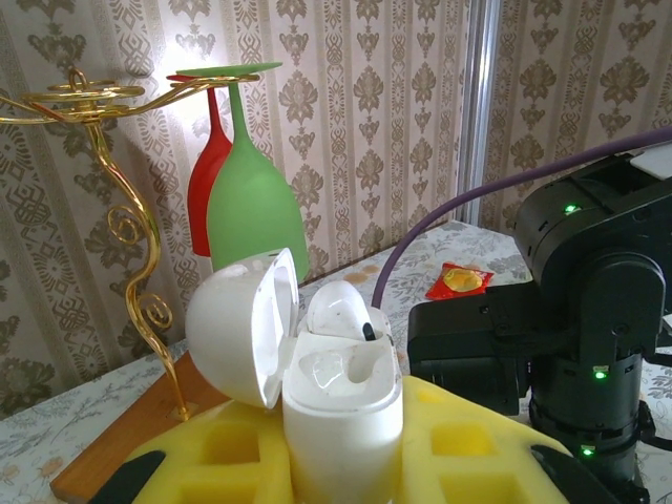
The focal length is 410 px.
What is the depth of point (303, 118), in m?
0.61
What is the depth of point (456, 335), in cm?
22.8
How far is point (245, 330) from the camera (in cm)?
6.0
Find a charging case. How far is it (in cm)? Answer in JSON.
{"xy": [341, 411], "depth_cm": 6.0}
